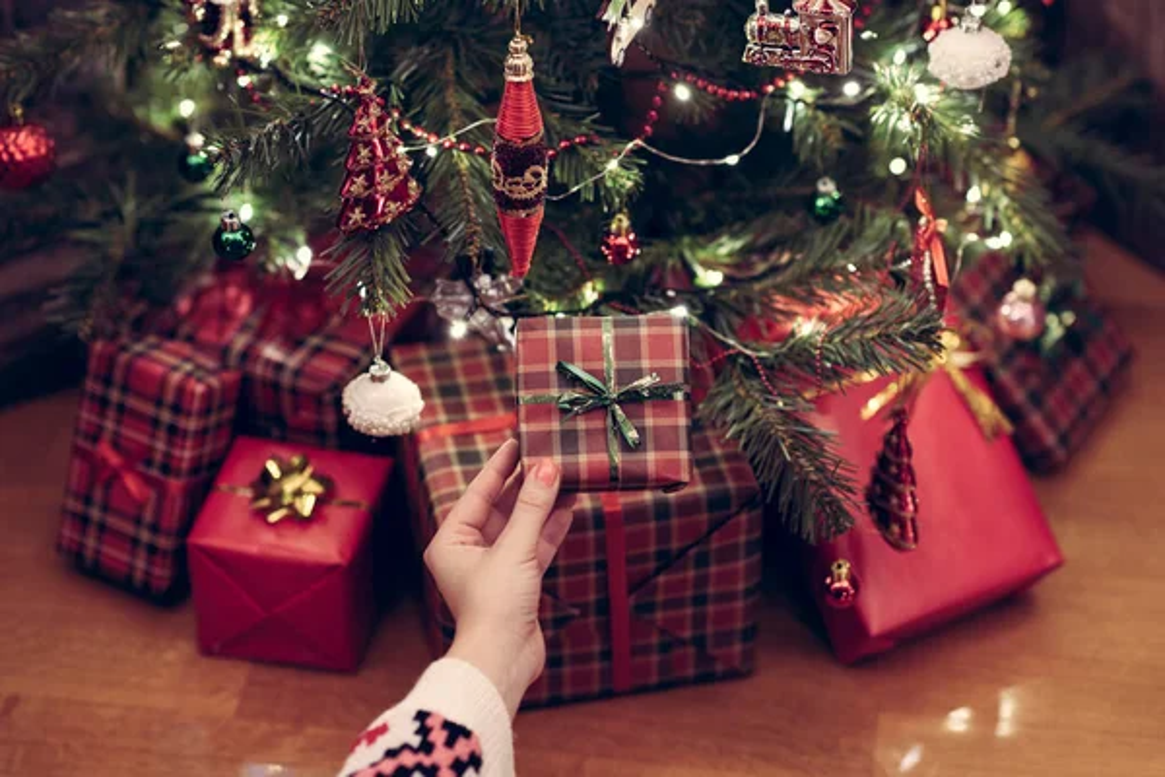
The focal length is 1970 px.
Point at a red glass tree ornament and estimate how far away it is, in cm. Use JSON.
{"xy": [519, 160], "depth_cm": 128.6}
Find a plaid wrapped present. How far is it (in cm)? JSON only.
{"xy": [612, 550], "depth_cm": 150.2}
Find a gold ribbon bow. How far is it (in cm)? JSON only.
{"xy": [958, 377], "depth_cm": 166.5}
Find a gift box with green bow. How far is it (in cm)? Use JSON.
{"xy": [606, 401], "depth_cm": 132.2}
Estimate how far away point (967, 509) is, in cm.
161.3
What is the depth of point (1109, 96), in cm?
187.5
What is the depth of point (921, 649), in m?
1.614
